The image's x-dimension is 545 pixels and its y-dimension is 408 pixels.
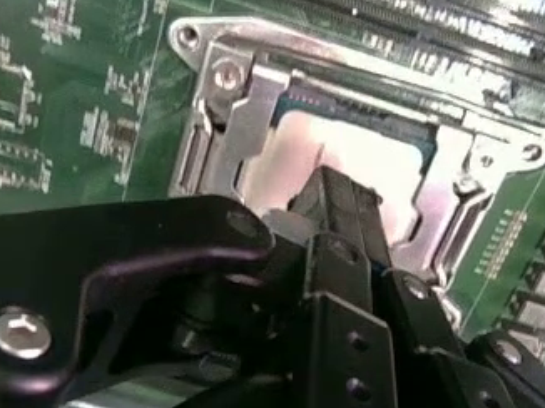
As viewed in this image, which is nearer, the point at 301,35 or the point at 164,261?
the point at 164,261

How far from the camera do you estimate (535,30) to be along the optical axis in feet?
0.54

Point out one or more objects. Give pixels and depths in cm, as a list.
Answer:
- cpu (318,154): 17.4 cm

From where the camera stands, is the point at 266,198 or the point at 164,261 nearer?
the point at 164,261

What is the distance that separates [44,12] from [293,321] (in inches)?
4.54

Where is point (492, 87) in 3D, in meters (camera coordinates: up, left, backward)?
(0.030, -0.056, -0.170)

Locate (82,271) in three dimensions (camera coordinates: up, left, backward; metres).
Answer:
(-0.009, 0.024, -0.083)

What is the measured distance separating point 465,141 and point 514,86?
0.72 inches

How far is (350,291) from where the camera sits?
0.353 ft

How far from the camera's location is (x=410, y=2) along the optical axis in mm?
162

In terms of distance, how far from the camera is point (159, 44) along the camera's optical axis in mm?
173

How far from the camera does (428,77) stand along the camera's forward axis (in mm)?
169

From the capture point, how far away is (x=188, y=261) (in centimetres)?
9.8

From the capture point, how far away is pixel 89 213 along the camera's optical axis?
96 mm

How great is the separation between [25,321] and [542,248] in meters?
0.16

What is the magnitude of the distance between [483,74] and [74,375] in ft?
0.44

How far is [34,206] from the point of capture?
0.635ft
